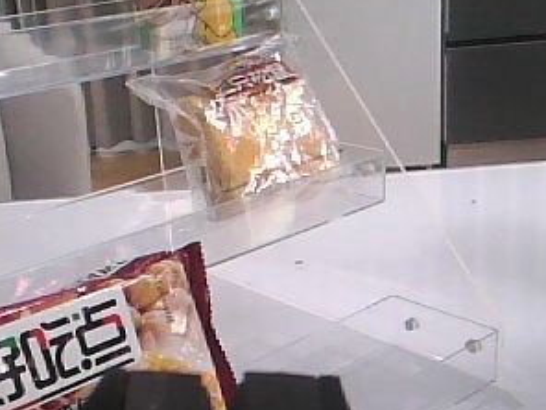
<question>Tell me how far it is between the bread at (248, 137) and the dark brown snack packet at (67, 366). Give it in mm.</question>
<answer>184 millimetres</answer>
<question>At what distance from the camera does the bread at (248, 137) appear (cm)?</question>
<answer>49.6 centimetres</answer>
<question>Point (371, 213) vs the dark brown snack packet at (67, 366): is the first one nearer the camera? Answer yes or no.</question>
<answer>No</answer>
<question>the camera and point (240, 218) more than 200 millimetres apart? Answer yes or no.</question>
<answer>Yes</answer>
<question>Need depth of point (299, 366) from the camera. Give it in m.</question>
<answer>0.564 metres</answer>
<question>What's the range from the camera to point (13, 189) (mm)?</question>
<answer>1656 millimetres</answer>
